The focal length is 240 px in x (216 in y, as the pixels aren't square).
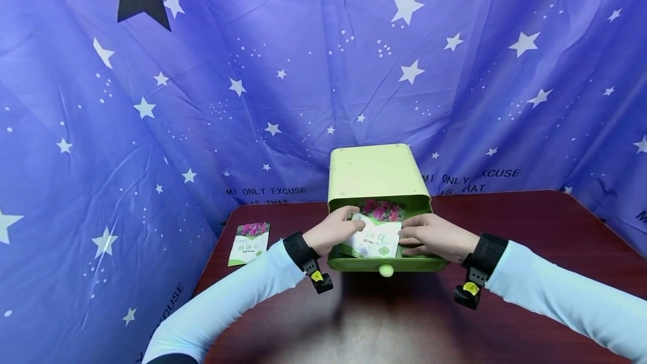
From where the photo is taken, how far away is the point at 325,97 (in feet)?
1.806

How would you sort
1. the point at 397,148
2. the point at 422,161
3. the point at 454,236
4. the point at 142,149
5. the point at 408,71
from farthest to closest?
the point at 422,161
the point at 397,148
the point at 408,71
the point at 142,149
the point at 454,236

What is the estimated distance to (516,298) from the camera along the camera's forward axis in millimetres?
273

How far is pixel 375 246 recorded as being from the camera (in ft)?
1.495

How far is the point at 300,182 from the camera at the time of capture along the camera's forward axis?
737 mm

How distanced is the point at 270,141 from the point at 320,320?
491mm

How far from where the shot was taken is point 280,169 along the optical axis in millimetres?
717

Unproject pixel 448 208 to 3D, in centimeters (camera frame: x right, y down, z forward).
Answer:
(43.5, 9.6, 78.3)

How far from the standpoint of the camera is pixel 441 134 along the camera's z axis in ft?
2.036

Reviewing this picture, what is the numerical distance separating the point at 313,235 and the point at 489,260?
22.3 cm

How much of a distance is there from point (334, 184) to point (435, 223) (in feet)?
0.707

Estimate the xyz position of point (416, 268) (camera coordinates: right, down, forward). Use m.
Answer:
(0.169, 0.162, 0.400)

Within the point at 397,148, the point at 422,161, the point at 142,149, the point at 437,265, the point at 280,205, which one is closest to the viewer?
the point at 437,265

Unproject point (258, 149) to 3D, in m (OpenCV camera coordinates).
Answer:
(-0.166, -0.103, 0.683)

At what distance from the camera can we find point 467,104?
1.833ft

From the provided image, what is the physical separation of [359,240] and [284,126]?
1.169ft

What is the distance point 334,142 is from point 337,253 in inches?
12.62

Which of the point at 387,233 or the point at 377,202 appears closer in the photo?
the point at 387,233

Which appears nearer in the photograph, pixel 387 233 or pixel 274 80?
pixel 387 233

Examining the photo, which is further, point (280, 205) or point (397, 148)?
point (280, 205)

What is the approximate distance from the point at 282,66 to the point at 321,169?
311mm

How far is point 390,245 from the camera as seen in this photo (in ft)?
1.482

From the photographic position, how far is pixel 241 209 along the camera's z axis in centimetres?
80.2
